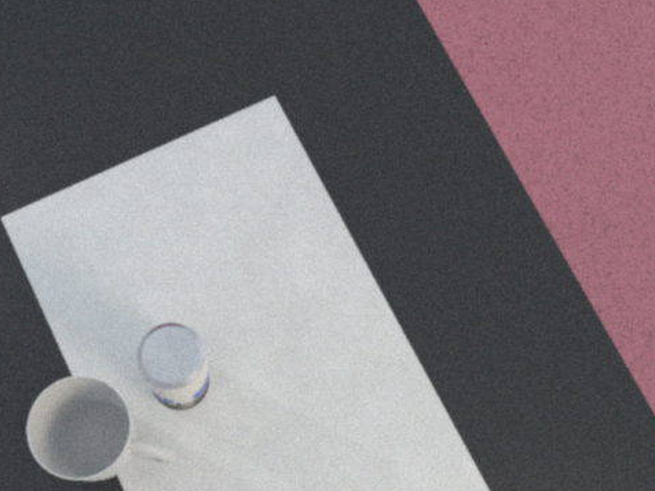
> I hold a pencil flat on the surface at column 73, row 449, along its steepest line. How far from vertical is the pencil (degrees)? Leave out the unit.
90
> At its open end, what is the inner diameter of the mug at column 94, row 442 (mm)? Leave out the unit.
80
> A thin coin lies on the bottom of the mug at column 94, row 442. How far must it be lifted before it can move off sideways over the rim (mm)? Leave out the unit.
98
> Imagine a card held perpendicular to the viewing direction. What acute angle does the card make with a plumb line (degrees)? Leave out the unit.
72
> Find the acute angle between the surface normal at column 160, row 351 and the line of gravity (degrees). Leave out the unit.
0
